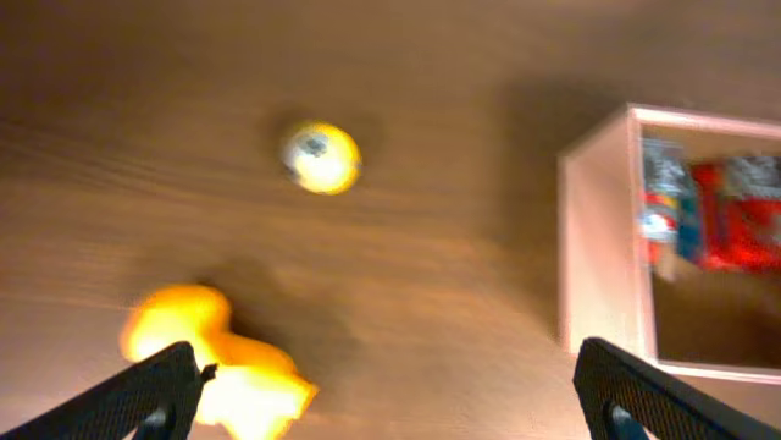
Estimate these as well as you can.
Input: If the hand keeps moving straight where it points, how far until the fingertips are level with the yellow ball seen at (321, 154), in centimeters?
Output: About 23.7 cm along the axis.
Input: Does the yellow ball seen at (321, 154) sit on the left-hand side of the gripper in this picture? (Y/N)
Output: Y
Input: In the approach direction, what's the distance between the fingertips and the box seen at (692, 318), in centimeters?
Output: Roughly 22.1 cm.
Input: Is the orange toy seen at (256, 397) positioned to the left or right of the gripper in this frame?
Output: Easy: left.
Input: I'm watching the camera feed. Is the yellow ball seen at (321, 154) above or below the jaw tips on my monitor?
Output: The yellow ball seen at (321, 154) appears above the jaw tips in the photo.
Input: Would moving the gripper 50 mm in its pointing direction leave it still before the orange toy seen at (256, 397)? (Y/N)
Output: Y
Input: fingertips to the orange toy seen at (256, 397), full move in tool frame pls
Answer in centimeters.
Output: The gripper should go 9.0 cm left, 14.9 cm down and 11.3 cm forward.
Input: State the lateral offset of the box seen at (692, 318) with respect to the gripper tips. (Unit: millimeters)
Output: Something like 282 mm right.
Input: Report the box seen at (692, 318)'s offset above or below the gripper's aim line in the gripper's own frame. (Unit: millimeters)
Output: In the gripper's frame, the vertical correction needed to align with the box seen at (692, 318) is 172 mm down.
